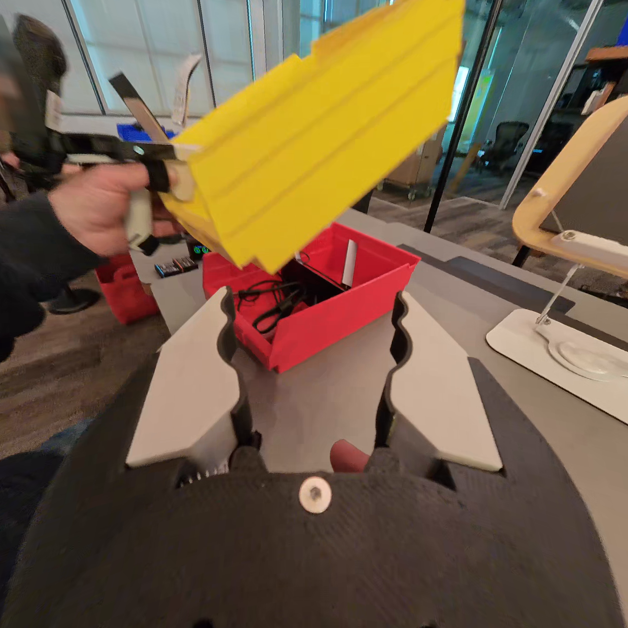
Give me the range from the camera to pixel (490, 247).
2.52 metres
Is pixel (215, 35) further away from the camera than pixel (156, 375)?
Yes
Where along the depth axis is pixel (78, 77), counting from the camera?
3.27 metres
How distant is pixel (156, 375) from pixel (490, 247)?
3.06 metres
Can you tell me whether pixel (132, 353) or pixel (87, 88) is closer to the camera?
Pixel (132, 353)
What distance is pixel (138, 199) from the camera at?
0.30 metres
